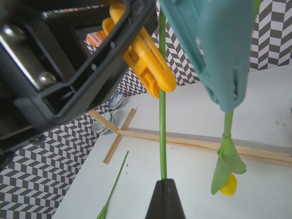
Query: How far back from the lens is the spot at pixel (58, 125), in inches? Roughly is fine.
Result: Maybe 3 in.
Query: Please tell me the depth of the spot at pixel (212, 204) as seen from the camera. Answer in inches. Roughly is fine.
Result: Approximately 10 in.
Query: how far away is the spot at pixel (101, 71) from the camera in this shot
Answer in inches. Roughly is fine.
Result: 3 in from the camera.
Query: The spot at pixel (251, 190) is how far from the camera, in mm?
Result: It's roughly 225 mm from the lens.
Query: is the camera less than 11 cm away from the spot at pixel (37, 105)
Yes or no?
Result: Yes
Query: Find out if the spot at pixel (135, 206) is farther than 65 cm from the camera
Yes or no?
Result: No
